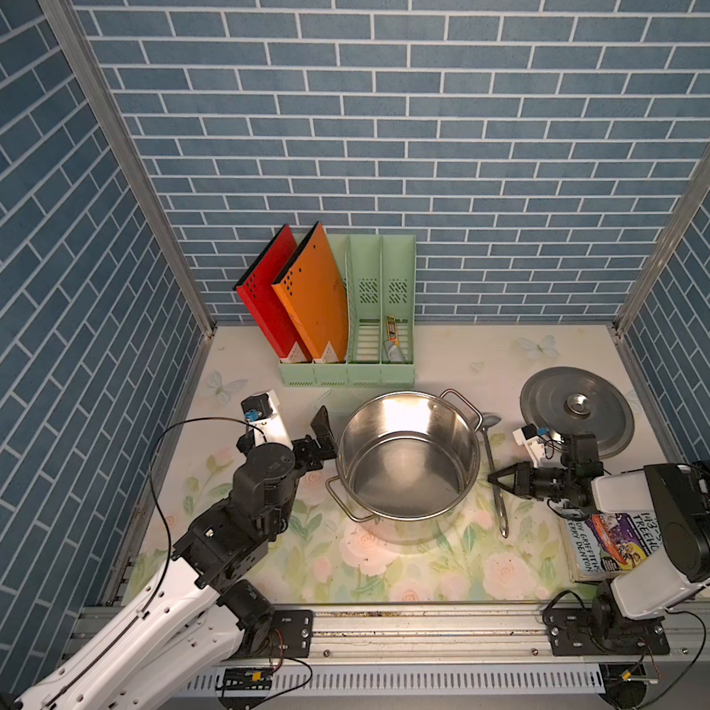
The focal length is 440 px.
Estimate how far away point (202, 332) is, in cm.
125.2
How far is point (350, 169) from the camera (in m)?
0.92
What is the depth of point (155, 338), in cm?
100.5
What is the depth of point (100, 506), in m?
0.81
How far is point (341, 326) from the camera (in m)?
1.12
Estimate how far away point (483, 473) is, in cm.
94.4
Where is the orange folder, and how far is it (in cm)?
(312, 289), 90.9 cm
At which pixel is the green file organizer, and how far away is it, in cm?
(381, 274), 112.5 cm
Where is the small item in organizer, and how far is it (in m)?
(395, 352), 1.147 m
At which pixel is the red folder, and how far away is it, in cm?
(256, 285), 90.6 cm
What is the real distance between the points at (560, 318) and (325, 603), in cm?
95.8
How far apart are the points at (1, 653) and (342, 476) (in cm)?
52.8
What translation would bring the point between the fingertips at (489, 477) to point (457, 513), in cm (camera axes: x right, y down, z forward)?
-7.4, 5.4, -5.9
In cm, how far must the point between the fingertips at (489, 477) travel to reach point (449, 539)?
15.1
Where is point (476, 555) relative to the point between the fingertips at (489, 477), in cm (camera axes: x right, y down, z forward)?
-3.9, 13.1, -7.4
